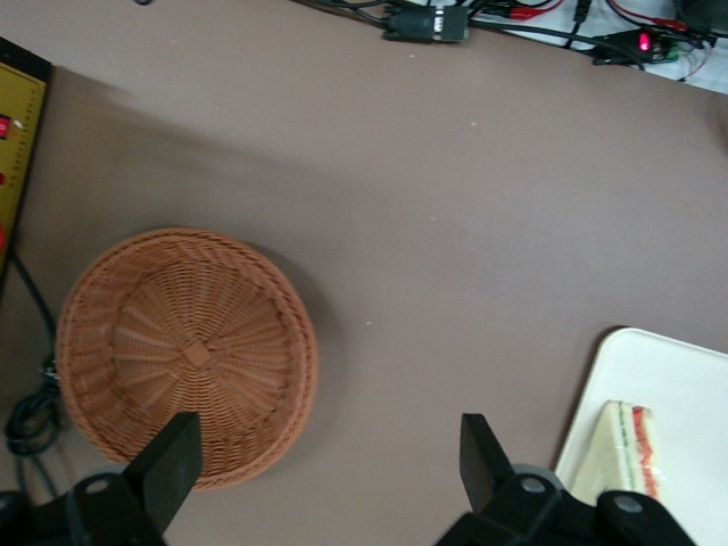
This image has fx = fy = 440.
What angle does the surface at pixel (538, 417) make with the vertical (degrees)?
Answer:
90
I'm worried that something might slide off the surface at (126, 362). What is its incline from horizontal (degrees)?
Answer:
2
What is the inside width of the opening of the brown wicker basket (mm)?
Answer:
272
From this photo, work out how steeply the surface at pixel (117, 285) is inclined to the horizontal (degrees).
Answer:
58
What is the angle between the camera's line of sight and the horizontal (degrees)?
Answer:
84
